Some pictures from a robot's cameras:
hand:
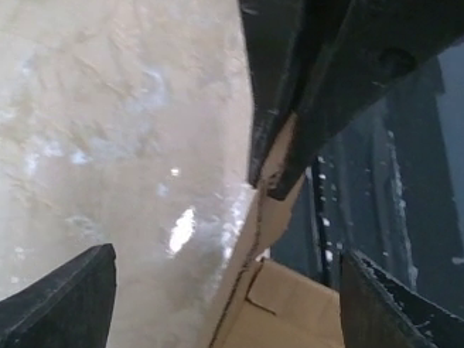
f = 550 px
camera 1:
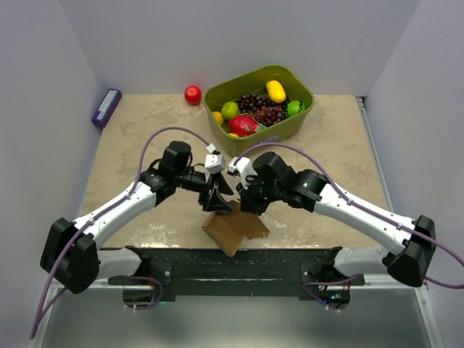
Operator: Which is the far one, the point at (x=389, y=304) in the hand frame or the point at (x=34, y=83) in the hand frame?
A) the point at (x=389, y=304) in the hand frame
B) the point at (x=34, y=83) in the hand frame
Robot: B
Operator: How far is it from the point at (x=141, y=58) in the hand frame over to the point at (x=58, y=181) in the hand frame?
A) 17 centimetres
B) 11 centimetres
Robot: B
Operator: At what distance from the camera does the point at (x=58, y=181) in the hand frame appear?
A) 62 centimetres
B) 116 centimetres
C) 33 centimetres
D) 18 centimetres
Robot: C
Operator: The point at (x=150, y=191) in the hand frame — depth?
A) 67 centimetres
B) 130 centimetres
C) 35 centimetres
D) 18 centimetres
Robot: C
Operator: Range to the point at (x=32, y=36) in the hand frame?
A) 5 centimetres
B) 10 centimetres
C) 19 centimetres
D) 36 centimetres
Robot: D
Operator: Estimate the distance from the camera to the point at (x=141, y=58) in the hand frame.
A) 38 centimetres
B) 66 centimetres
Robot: A
